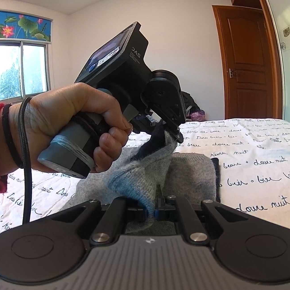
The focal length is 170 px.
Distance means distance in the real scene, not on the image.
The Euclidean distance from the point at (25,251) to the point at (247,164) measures 36.1 cm.
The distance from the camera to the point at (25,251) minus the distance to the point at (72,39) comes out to -246.8 cm.
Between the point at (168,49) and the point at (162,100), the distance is 247.4 cm.
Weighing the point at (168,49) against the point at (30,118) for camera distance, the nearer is the point at (30,118).
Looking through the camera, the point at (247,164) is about 29.5 cm away.
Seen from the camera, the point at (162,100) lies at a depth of 19.4 cm.
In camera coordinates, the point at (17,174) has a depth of 39.4 cm.
